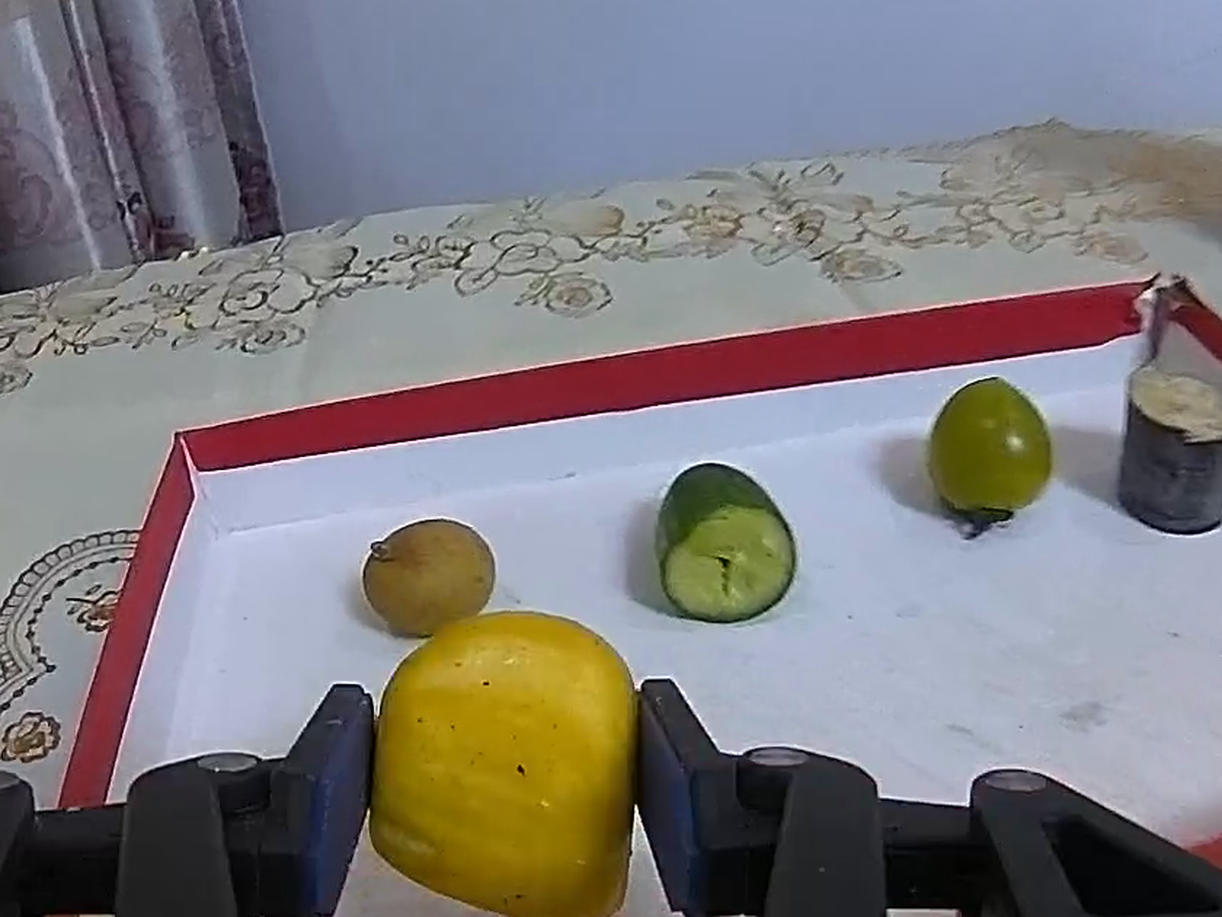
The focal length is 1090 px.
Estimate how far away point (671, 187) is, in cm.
50.8
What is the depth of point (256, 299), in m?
0.457
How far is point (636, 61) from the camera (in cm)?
107.8
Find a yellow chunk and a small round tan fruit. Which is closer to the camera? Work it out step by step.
Yellow chunk: pixel (506, 738), depth ≈ 13.2 cm
Small round tan fruit: pixel (425, 574), depth ≈ 25.4 cm
Comparison: 13.2 < 25.4
Answer: yellow chunk
